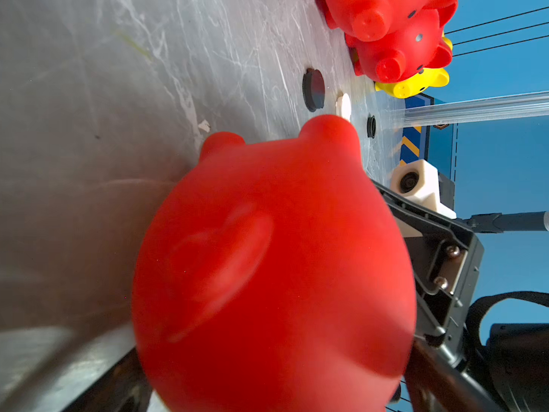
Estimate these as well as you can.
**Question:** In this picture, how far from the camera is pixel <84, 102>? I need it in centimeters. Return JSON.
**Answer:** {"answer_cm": 9.3}

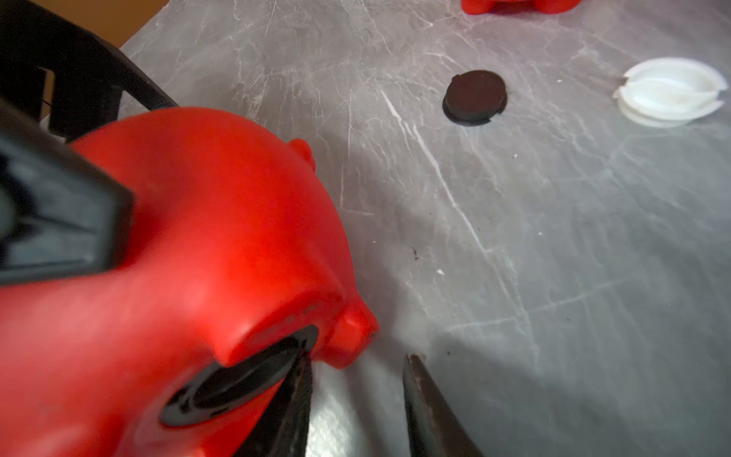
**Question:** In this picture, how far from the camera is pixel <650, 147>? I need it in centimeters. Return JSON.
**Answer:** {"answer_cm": 11.6}

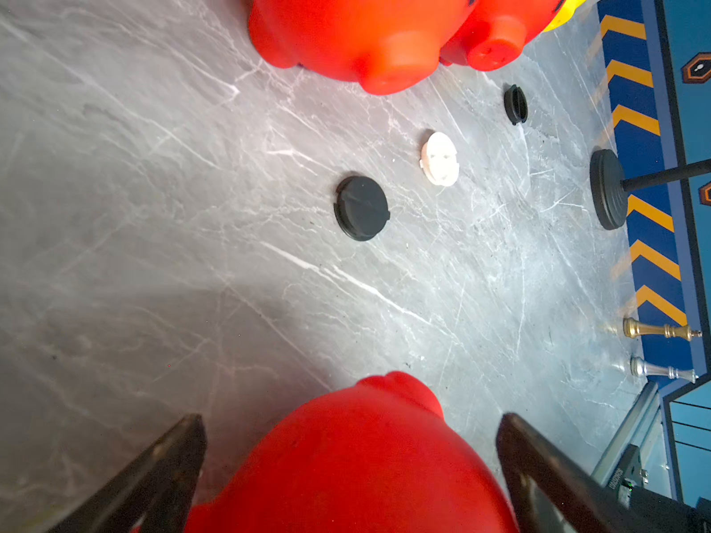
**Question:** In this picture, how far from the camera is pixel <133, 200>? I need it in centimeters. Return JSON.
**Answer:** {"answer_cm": 11.0}

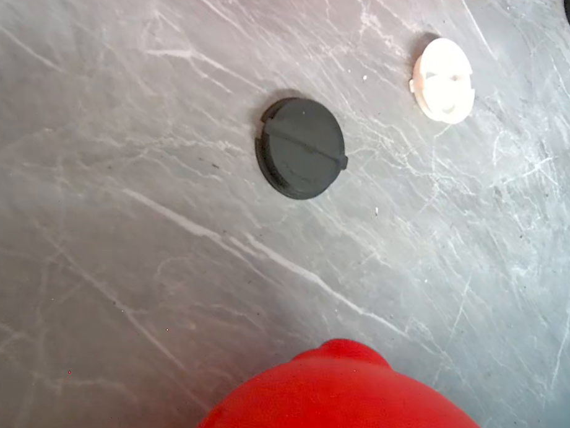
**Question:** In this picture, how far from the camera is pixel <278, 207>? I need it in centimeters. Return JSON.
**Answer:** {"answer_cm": 15.3}

